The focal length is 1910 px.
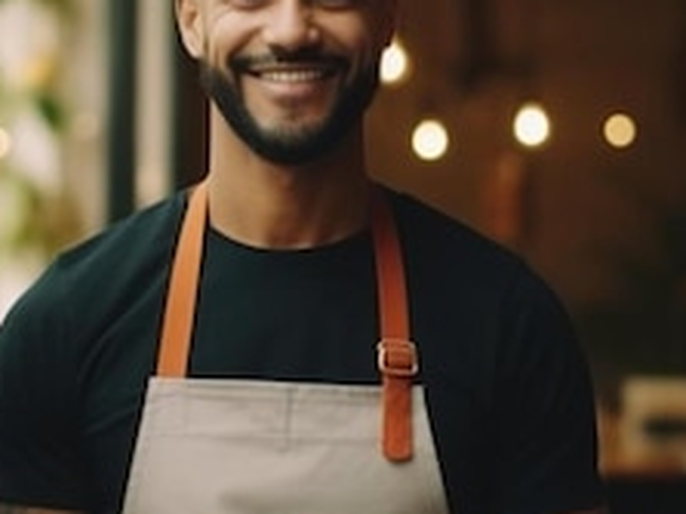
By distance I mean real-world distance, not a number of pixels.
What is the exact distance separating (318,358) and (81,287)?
0.24 meters

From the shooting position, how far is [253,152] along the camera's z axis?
1.78 meters

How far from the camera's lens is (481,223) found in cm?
850

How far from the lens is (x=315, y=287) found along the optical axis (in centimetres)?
185

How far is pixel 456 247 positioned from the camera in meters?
1.90

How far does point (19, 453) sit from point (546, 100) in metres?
6.98

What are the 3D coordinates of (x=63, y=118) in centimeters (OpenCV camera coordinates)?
(-85, -42, 576)

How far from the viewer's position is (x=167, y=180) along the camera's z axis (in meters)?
7.05

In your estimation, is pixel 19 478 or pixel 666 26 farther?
pixel 666 26

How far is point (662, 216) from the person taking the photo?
8.01 m

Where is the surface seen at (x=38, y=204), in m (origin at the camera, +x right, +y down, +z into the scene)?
(-0.91, -0.16, 5.71)

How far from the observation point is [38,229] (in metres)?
5.74

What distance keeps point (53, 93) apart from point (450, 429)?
4.23m

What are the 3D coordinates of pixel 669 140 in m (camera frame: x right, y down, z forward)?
(1.45, -0.52, 8.53)

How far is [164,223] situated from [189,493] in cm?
27

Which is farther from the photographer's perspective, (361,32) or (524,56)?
(524,56)

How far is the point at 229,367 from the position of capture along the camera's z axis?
6.01 feet

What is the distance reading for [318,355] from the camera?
183 cm

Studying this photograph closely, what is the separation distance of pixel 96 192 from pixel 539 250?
285 cm

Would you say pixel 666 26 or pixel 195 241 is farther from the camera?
pixel 666 26

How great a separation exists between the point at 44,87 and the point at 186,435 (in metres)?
4.11
